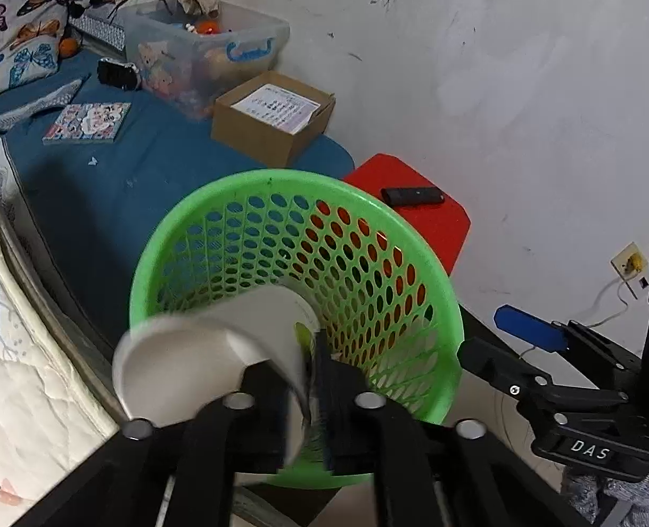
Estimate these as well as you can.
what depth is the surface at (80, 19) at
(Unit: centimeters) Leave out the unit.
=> 74.0
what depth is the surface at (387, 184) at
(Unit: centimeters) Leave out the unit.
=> 65.0
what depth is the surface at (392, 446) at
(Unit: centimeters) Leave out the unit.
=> 6.4
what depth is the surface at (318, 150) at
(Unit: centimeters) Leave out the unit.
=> 79.5
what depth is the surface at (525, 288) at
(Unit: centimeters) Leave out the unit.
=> 80.2
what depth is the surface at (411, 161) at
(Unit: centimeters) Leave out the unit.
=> 79.1
